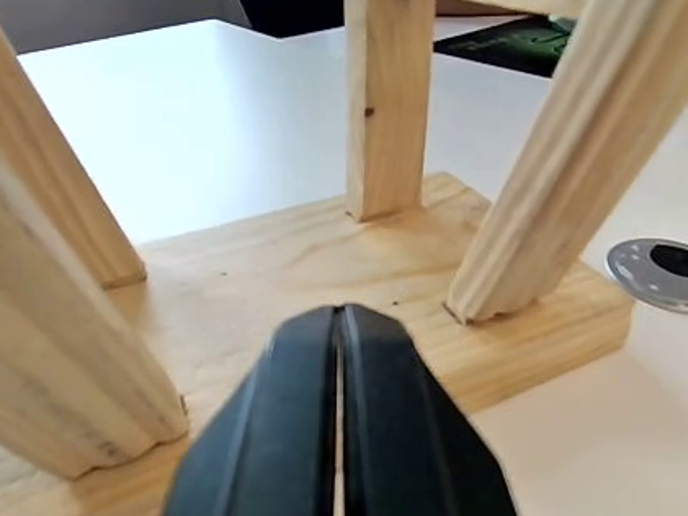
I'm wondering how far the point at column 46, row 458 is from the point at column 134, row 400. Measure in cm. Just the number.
2.7
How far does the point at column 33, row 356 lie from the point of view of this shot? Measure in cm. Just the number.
9.7
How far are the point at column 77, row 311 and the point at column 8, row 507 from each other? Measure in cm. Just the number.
7.2
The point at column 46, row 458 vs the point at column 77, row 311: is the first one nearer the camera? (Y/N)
N
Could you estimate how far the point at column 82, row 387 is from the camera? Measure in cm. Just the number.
10.8
